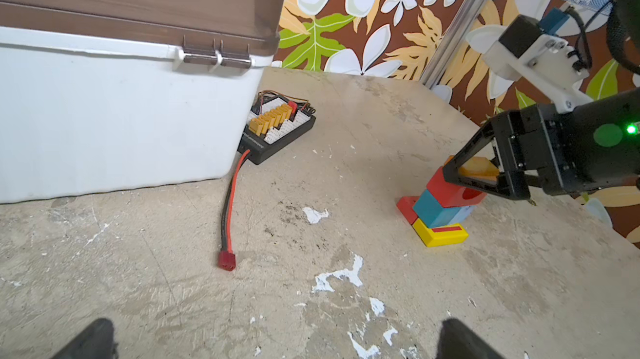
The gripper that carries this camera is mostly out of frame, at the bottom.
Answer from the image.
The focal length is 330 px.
[request] After going 0.1 m forward, am I still short of the tower at (x=440, y=201)?
(A) Yes
(B) No
[reply] (A)
[request] What lateral offset do the fingertips have to make up to be aligned with the tower at (x=440, y=201)?
(A) left 0.18 m
(B) right 0.18 m
[reply] (B)
